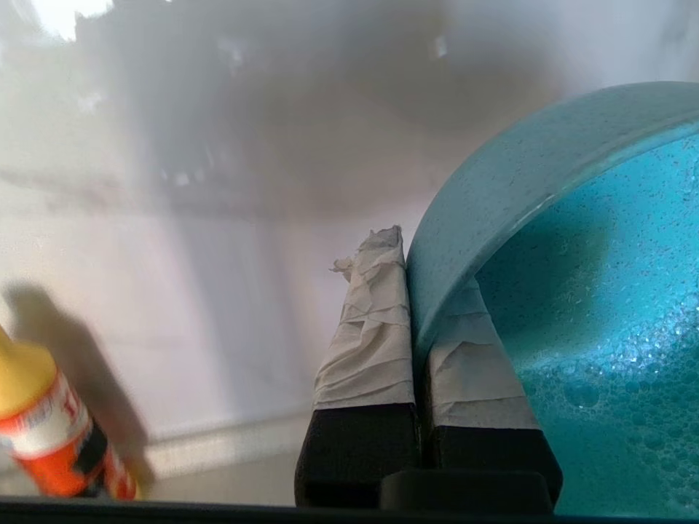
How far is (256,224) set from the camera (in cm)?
35.3

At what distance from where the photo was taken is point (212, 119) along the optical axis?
0.308m

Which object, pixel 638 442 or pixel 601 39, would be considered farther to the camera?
pixel 601 39

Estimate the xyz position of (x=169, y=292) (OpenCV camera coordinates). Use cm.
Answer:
(-14.1, 2.4, 37.1)

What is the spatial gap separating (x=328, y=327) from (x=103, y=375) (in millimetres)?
195

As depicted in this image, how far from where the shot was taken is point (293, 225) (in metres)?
0.360

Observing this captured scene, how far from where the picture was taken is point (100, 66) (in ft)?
0.919

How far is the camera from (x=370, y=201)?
36.1 centimetres

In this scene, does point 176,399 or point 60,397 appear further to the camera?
point 176,399

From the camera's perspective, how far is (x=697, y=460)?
158mm

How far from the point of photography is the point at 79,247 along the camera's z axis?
0.336 m

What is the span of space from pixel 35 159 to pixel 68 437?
20.2 centimetres

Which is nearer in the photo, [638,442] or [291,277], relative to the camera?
[638,442]

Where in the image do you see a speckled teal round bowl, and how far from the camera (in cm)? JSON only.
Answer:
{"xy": [655, 306], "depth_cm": 17.5}

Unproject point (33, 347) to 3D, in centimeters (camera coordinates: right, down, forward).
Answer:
(-22.2, 6.0, 33.1)

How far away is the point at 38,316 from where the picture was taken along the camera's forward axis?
360 mm

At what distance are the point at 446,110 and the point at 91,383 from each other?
366mm
